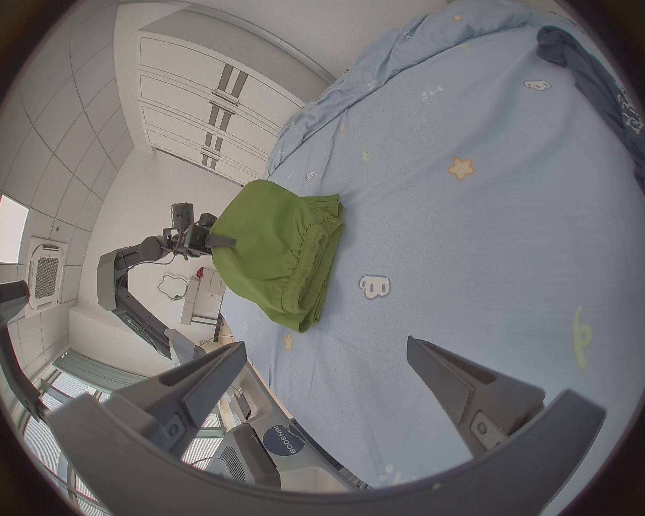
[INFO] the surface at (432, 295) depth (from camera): 17.0 cm
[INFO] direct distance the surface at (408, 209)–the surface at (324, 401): 31.6 cm
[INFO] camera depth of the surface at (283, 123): 117.2 cm
